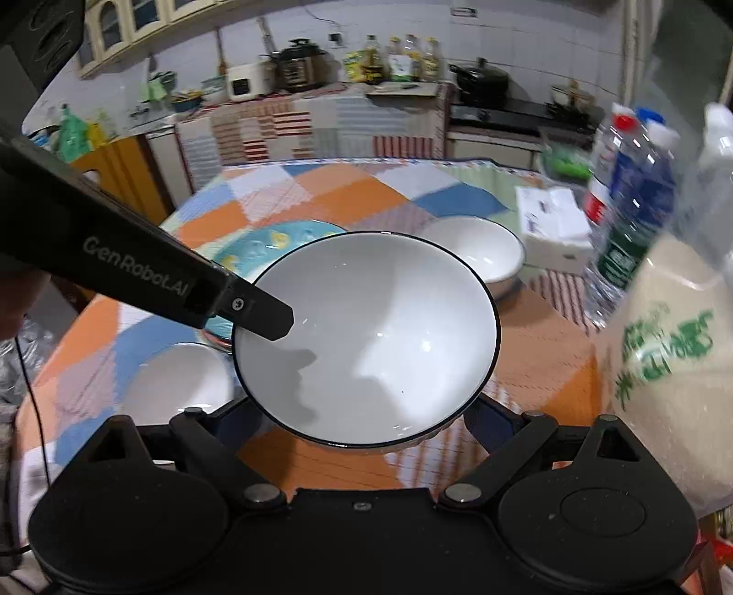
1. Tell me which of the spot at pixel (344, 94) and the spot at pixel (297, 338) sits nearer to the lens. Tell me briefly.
The spot at pixel (297, 338) is the nearer one.
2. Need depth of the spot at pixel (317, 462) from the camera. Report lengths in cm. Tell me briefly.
25.9 cm from the camera.
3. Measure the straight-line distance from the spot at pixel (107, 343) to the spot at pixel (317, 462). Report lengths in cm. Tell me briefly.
Close to 35.1 cm.
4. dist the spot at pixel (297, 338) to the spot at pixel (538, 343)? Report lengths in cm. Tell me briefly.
About 25.8 cm apart.
